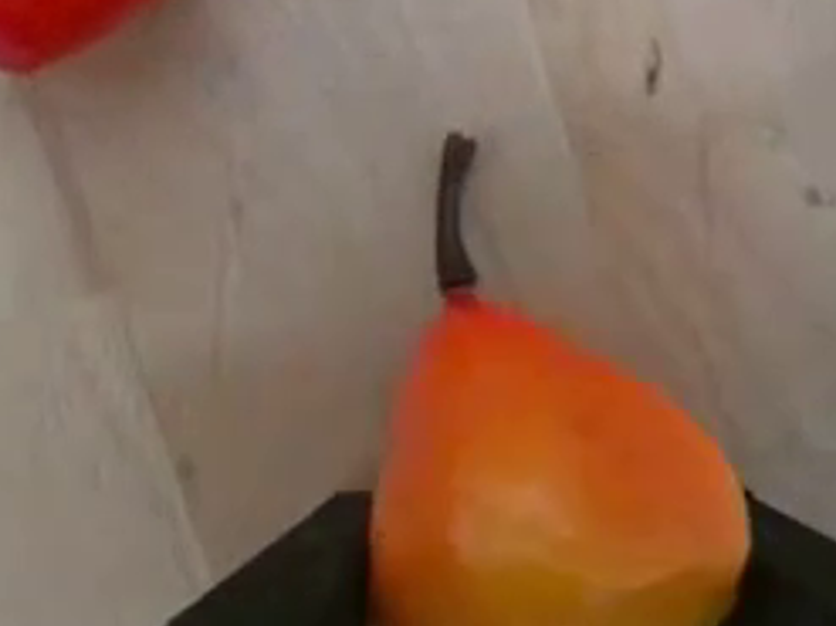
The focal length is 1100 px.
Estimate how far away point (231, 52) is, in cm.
10.6
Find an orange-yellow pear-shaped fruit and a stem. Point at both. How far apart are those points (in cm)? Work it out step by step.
Orange-yellow pear-shaped fruit: pixel (560, 495), depth ≈ 8.7 cm
Stem: pixel (455, 262), depth ≈ 10.7 cm
Difference in the image plane ≈ 2.2 cm
Depth difference = 10.7 − 8.7 = 2.0 cm
Distance = √(difference in the image plane² + depth difference²) = √(2.2² + 2.0²) = 3.0 cm
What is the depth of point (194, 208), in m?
0.11
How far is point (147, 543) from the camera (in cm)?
11.3
